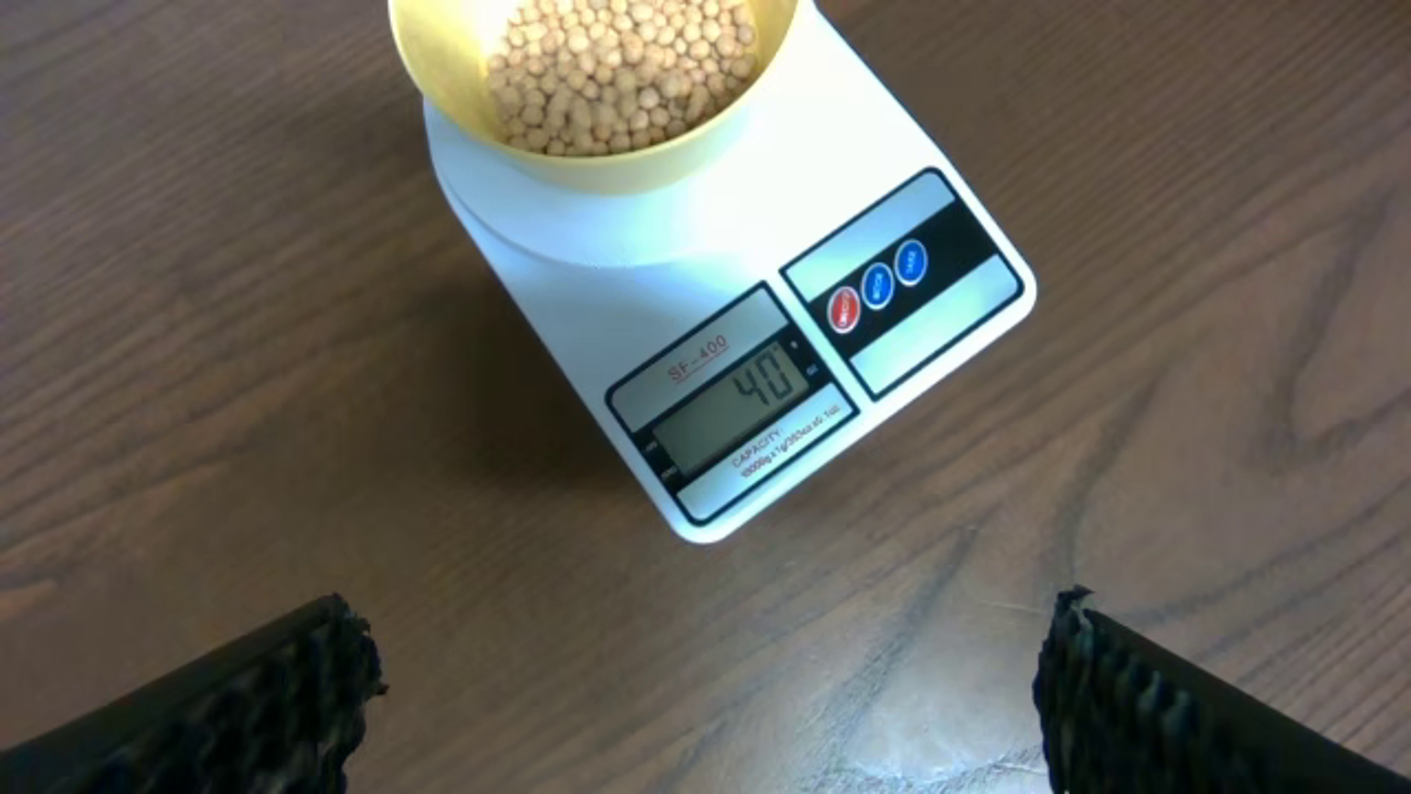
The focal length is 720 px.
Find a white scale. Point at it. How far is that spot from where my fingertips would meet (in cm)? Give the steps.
Where the fingertips would meet: pixel (704, 652), depth ≈ 9.5 cm
White scale: pixel (757, 298), depth ≈ 24.3 cm
Ahead = object depth - fingertip depth = 24.3 - 9.5 = 14.8 cm
Right of the fingertips ≈ 1.6 cm
Down from the fingertips ≈ -6.7 cm
Total distance = √(ahead² + right² + down²) = √(14.8² + 1.6² + (-6.7)²) = 16.3 cm
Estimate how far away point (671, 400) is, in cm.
23.9
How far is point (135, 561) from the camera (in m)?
0.257
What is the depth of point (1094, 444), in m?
0.249
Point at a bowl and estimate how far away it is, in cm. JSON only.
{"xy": [448, 31], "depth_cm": 21.3}
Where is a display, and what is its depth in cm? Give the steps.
Pixel: (761, 387)
Edge pixels: (669, 452), (793, 364)
Size in pixels = √((793 - 669)² + (452 - 364)²) = 152 px
Actual size ≈ 5.1 cm
Depth = focal length · actual size / size in pixels = 720 · 5.1 / 152 = 24.2 cm
